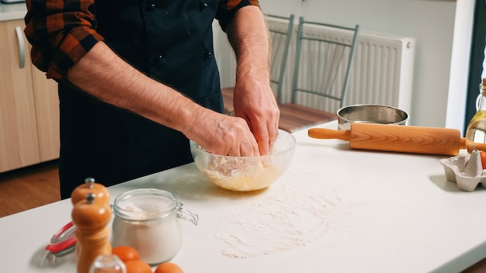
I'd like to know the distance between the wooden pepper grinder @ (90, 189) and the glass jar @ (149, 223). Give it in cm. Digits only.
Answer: 20.3
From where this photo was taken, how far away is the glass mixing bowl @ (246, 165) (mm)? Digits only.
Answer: 1971
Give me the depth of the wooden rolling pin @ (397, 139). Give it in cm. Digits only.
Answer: 220.6
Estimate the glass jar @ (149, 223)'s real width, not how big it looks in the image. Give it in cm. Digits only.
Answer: 11.6
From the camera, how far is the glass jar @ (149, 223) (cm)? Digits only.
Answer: 167.1
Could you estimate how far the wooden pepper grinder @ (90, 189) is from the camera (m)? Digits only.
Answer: 1.496
